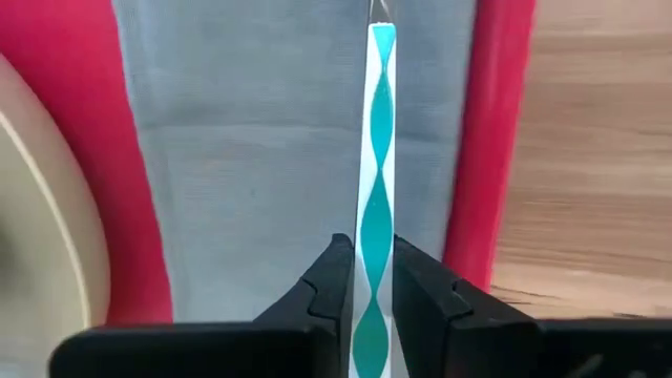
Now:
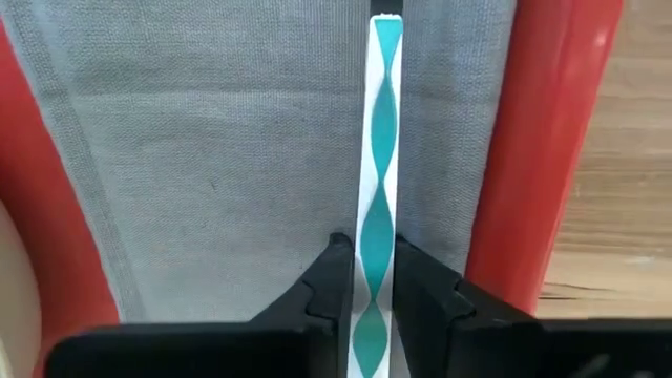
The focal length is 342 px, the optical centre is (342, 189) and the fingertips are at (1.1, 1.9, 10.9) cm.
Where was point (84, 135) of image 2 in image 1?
[165, 155]
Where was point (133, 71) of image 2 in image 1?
[208, 111]
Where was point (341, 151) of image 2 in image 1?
[350, 171]
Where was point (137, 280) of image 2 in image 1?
[190, 275]
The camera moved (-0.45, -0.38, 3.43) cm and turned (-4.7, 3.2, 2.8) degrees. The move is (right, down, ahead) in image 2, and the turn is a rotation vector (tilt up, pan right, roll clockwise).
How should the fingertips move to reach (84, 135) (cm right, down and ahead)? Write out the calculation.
Same point in image 1: (165, 155)
Lens distortion: small
With the camera's turn undone = (165, 155) rotated by (4.7, -3.2, -2.8) degrees = (136, 134)
Disparity in x = 136 − 84 = 52 px
Pixels from centre = 136 − 342 = -206 px
Depth = (focal length × move right − pixels from centre × move ahead) ÷ disparity = (342 × (-0.45) − (-206) × 3.43) ÷ 52 = (-153.9 − (-706.58)) ÷ 52 = 552.68 ÷ 52 = 10.6 cm
Right of the camera = (x − centre x) × depth ÷ focal length = (84 − 342) × 10.6 ÷ 342 = -8.0 cm
Down from the camera = (y − centre y) × depth ÷ focal length = (135 − 189) × 10.6 ÷ 342 = -1.7 cm
Offset = (right, down, depth) − fingertips = (-8.0, -1.7, 10.6) − (1.1, 1.9, 10.9) = (-9.1, -3.6, -0.3) cm
Between the fingers? no
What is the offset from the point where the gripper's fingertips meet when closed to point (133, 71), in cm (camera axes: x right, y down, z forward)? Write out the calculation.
Same point in image 1: (208, 111)
Lens distortion: small
With the camera's turn undone = (208, 111) rotated by (4.7, -3.2, -2.8) degrees = (178, 86)
Disparity in x = 178 − 133 = 45 px
Pixels from centre = 178 − 342 = -164 px
Depth = (focal length × move right − pixels from centre × move ahead) ÷ disparity = (342 × (-0.45) − (-164) × 3.43) ÷ 45 = (-153.9 − (-562.52)) ÷ 45 = 408.62 ÷ 45 = 9.1 cm
Right of the camera = (x − centre x) × depth ÷ focal length = (133 − 342) × 9.1 ÷ 342 = -5.6 cm
Down from the camera = (y − centre y) × depth ÷ focal length = (71 − 189) × 9.1 ÷ 342 = -3.1 cm
Offset = (right, down, depth) − fingertips = (-5.6, -3.1, 9.1) − (1.1, 1.9, 10.9) = (-6.7, -5.0, -1.8) cm
Between the fingers? no
